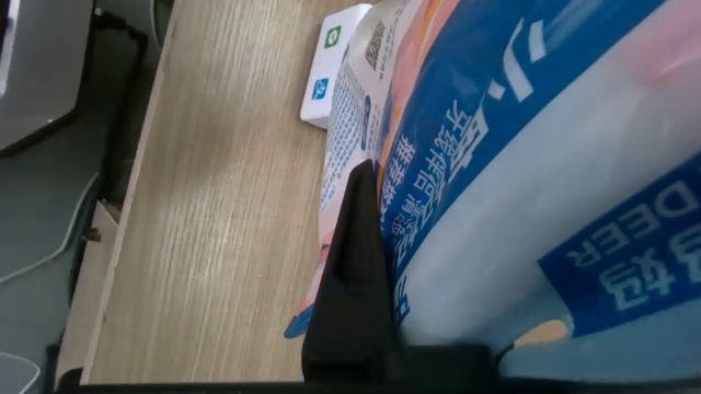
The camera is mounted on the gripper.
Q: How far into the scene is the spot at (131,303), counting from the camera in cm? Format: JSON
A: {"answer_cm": 22.9}
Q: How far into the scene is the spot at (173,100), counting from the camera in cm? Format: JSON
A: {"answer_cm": 23.1}
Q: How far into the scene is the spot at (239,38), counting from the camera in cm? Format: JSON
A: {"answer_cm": 25.4}
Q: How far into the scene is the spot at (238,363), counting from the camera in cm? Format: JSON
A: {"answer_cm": 27.6}
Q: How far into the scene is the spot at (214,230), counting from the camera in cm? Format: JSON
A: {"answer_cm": 25.5}
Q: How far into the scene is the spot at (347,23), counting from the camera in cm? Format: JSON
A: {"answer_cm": 25.8}
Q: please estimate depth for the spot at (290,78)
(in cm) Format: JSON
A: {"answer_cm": 28.1}
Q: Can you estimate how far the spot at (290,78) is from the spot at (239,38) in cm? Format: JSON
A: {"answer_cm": 4.7}
